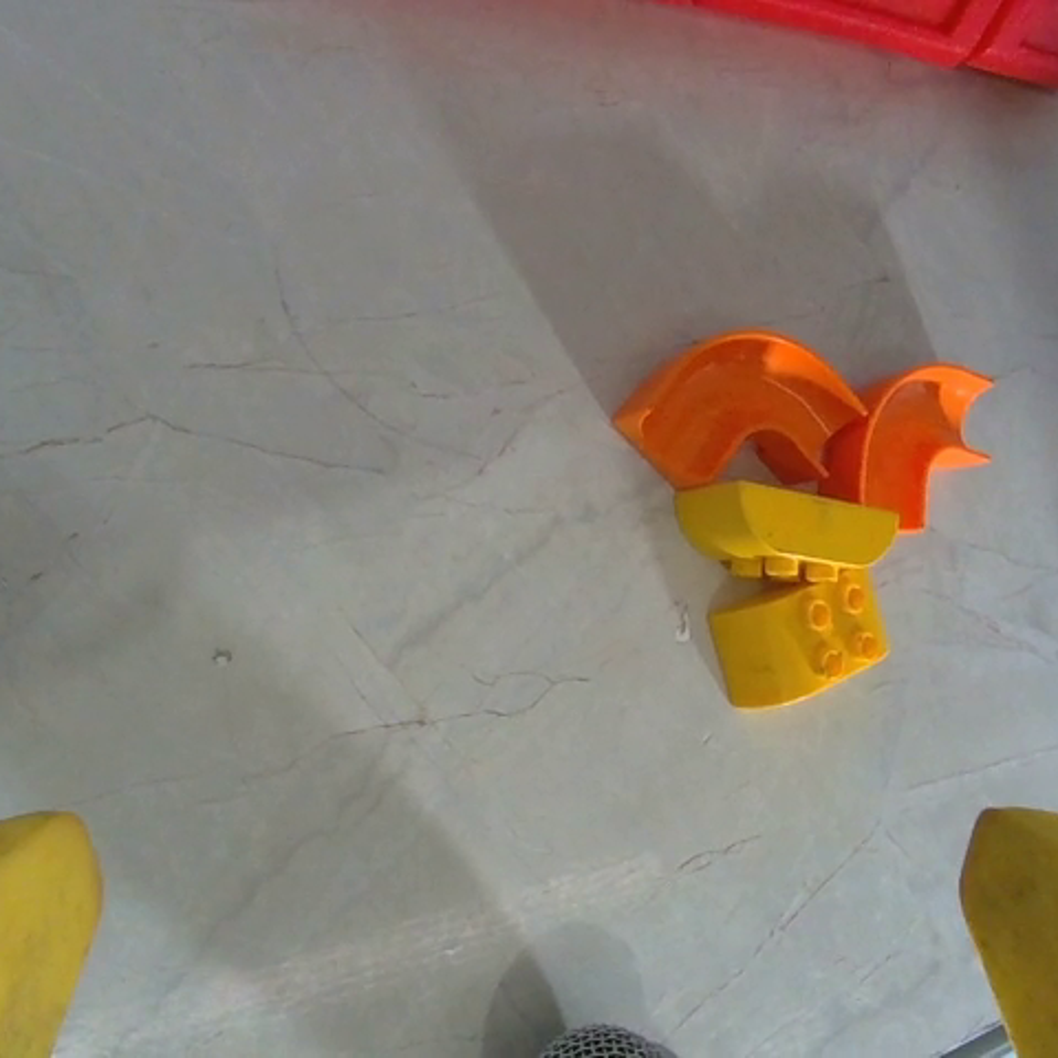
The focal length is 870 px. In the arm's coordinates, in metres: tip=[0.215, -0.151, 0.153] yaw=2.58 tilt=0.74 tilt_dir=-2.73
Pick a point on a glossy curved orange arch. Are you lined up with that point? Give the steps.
Glossy curved orange arch: pixel (746, 384)
Going straight down, the gripper lands at: (272, 747)
Offset right in the picture ≈ 0.138 m
Offset up in the picture ≈ 0.105 m
Picture right, in the arm's axes = (cos(yaw), sin(yaw)) = (cos(2.58), sin(2.58)) = (-0.846, 0.533)
Picture up, in the arm's axes = (-sin(yaw), cos(yaw)) = (-0.533, -0.846)
Move = offset right * picture right + offset up * picture up = 0.138 * (-0.846, 0.533) + 0.105 * (-0.533, -0.846) = (-0.173, -0.015) m
Goal = tip + move = (0.215, -0.151) + (-0.173, -0.015) = (0.042, -0.166) m
Length of the move = sqrt((-0.173)^2 + (-0.015)^2) = 0.174 m
Lined up (within 0.02 m)? 0.174 >= 0.02, so no
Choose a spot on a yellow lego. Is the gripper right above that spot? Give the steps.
Yellow lego: pixel (794, 640)
Going straight down, the gripper lands at: (272, 747)
Offset right in the picture ≈ 0.152 m
Offset up in the picture ≈ 0.026 m
Picture right, in the arm's axes = (cos(yaw), sin(yaw)) = (cos(2.58), sin(2.58)) = (-0.846, 0.533)
Picture up, in the arm's axes = (-sin(yaw), cos(yaw)) = (-0.533, -0.846)
Move = offset right * picture right + offset up * picture up = 0.152 * (-0.846, 0.533) + 0.026 * (-0.533, -0.846) = (-0.142, 0.059) m
Goal = tip + move = (0.215, -0.151) + (-0.142, 0.059) = (0.073, -0.092) m
Length of the move = sqrt((-0.142)^2 + 0.059^2) = 0.154 m
Lined up (within 0.02 m)? 0.154 >= 0.02, so no
